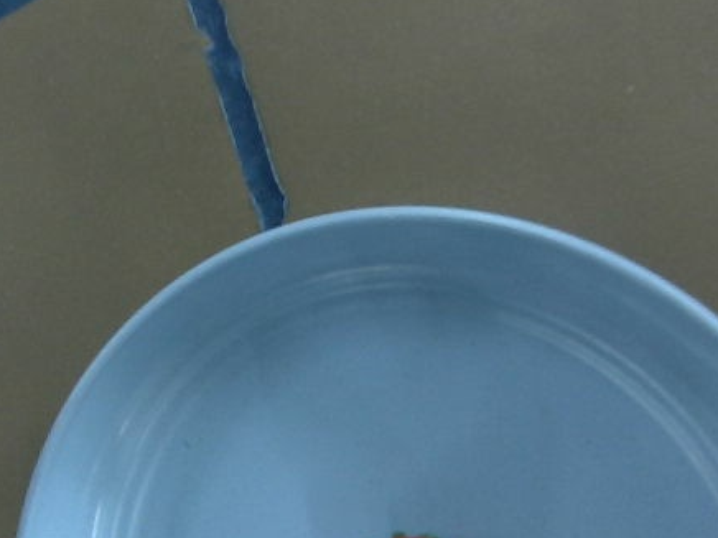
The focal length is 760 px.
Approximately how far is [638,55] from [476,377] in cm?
8.6

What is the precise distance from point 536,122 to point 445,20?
0.036m

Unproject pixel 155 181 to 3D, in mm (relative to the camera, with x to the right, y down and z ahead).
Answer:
(-59, -25, 218)

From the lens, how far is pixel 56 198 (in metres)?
0.227

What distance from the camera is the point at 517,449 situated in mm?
183

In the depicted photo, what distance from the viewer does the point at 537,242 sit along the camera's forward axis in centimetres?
16.5

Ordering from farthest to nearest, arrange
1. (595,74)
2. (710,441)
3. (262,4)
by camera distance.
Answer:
(262,4)
(595,74)
(710,441)

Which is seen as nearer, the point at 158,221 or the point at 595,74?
the point at 595,74

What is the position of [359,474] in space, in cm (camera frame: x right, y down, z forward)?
(0.0, 5.2, 19.2)

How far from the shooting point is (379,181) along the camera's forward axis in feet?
0.661

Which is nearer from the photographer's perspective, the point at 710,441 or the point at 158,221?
the point at 710,441

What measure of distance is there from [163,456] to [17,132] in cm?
11.2

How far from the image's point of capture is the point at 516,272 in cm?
17.5

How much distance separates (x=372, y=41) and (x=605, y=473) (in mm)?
123

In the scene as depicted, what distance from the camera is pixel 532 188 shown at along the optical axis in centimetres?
19.1

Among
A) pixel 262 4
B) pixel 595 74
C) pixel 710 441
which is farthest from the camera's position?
pixel 262 4

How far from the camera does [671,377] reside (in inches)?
6.76

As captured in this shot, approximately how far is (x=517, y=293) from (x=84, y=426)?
114 mm

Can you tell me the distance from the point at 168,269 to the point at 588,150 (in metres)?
0.116

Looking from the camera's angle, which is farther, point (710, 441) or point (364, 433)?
point (364, 433)

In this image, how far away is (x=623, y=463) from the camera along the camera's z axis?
176 millimetres

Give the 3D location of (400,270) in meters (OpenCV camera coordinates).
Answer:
(0.010, 0.000, 0.183)

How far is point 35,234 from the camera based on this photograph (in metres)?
0.228
